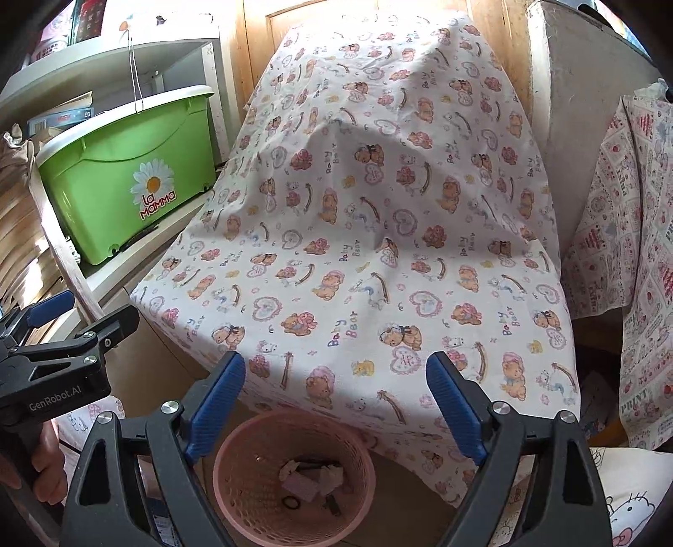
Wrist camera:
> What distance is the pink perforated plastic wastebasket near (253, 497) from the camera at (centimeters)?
33.1
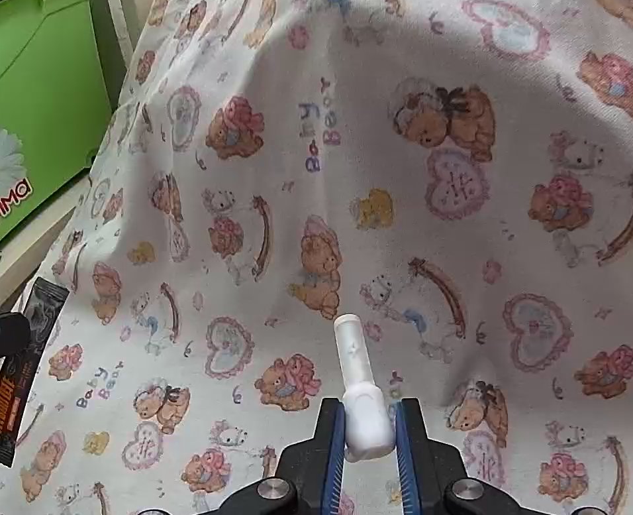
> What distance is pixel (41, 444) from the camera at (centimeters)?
18.8
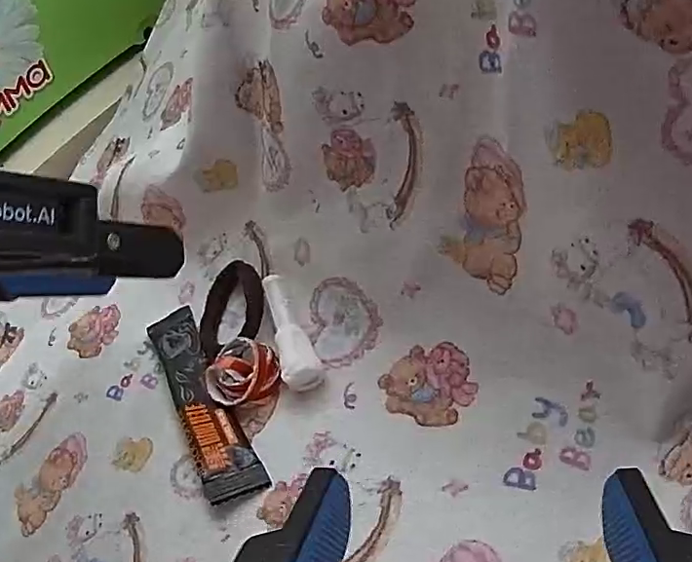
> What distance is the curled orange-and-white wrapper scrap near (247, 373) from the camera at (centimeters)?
21.4
